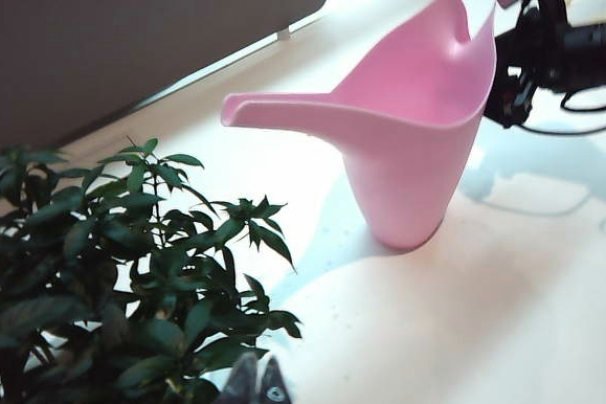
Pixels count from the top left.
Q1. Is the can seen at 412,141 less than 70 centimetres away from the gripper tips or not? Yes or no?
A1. Yes.

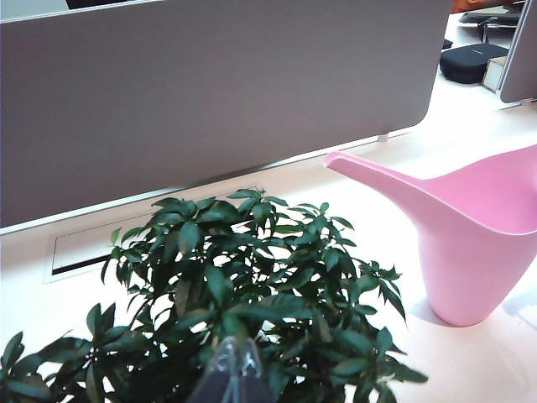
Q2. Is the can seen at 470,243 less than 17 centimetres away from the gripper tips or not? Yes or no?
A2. No.

